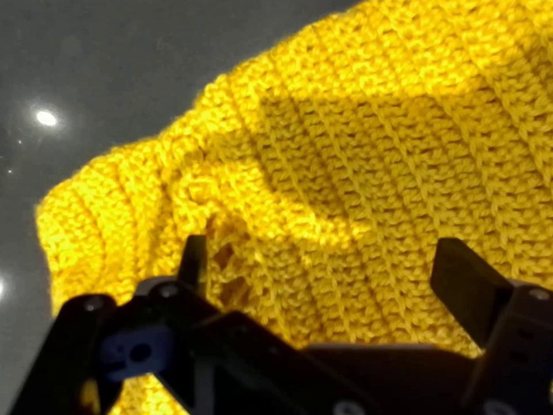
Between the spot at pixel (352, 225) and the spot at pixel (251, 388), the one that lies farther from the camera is the spot at pixel (352, 225).
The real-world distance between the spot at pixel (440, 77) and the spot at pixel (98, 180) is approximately 16.8 centimetres.
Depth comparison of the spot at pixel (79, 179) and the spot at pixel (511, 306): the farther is the spot at pixel (79, 179).
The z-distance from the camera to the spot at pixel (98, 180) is 20.8 centimetres.
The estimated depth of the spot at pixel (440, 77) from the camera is 19.2 centimetres.
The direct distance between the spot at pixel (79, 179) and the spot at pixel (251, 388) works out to 16.9 centimetres.
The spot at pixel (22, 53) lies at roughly 26.1 centimetres from the camera.
